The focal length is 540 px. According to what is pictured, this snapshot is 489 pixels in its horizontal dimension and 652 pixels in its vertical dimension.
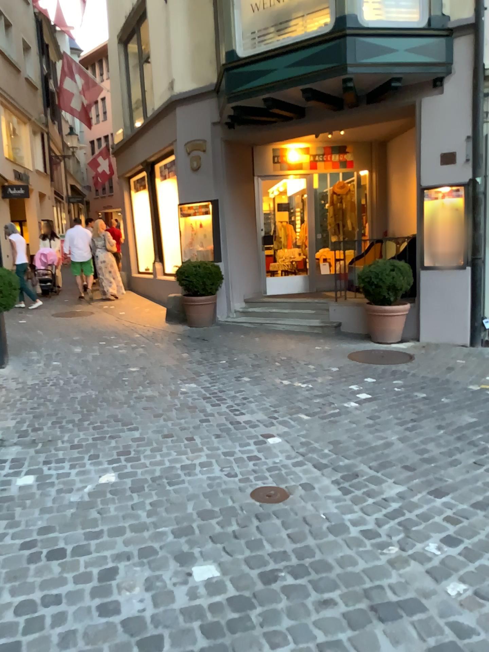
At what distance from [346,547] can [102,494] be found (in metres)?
1.32

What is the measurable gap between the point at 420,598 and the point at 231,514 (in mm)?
976

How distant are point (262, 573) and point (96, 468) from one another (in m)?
1.41

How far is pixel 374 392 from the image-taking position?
4621 mm

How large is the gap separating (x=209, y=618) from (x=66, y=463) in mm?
1680

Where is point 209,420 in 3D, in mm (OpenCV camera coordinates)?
(-260, 762, 4051)

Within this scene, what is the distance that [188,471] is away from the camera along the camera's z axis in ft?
10.4

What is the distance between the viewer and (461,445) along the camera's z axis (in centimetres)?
343

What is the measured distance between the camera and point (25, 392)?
4844 millimetres

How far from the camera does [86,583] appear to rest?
2.12 m

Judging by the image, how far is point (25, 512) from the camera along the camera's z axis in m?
2.69

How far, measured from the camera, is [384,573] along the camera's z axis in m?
2.15

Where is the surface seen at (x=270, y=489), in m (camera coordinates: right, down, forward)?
(0.14, 0.92, 2.92)

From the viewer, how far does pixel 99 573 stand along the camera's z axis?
2189mm

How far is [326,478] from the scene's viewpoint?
303 cm

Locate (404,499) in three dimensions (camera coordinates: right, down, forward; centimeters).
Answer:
(83, 92, 276)
